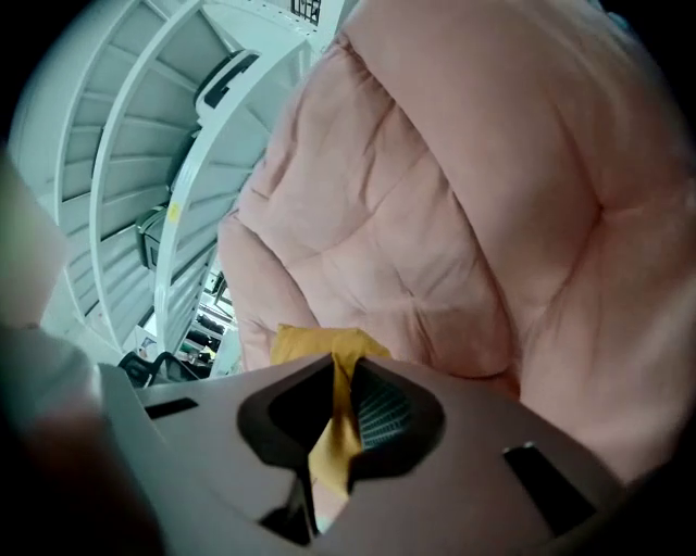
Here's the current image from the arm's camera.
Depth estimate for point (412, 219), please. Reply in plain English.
Approximately 179mm.

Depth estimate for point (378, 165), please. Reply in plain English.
Approximately 167mm.

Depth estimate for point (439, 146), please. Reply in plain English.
Approximately 119mm.

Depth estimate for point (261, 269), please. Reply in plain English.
Approximately 339mm.

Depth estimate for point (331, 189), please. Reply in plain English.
Approximately 201mm.

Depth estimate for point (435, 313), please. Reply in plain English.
Approximately 210mm.

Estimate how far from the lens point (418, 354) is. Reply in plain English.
Around 234mm.

